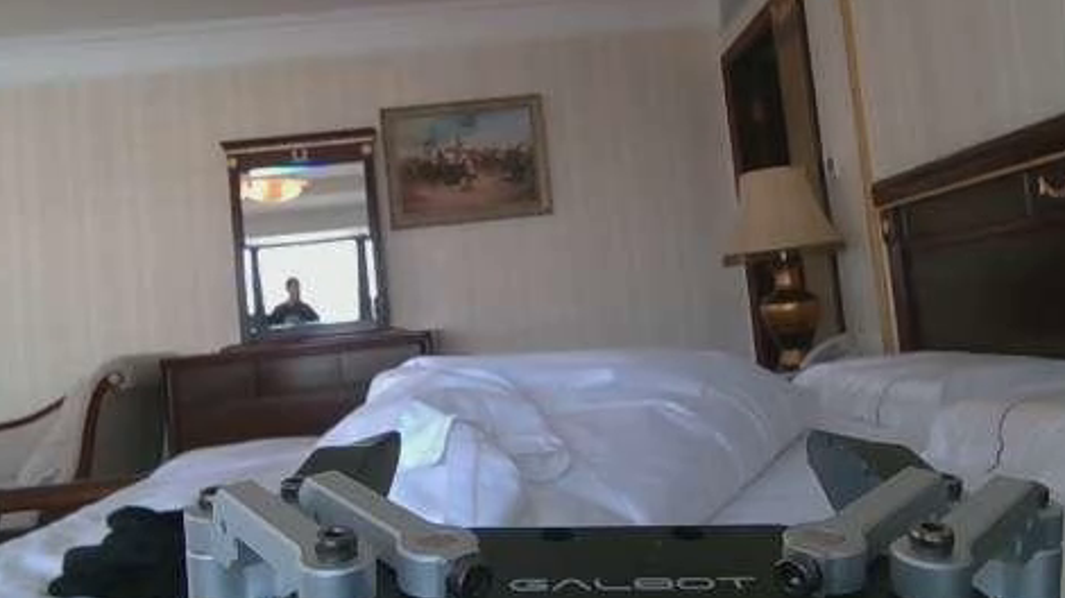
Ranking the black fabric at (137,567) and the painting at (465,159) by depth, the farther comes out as the painting.
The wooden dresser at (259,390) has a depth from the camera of 3.88 m.
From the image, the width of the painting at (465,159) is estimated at 0.78 m.
